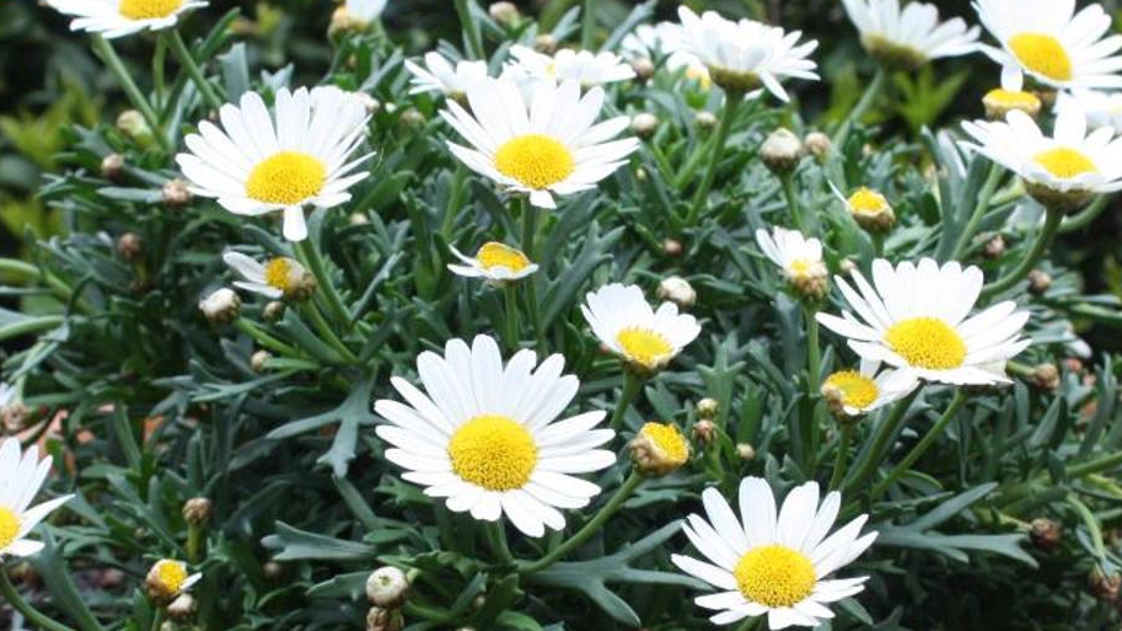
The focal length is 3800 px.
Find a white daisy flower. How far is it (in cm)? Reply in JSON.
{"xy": [494, 436], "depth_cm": 70.9}
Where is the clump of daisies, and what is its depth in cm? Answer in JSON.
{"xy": [573, 357], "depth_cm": 75.9}
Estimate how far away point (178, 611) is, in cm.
75.2
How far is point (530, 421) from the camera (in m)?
0.714
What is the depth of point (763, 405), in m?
0.757
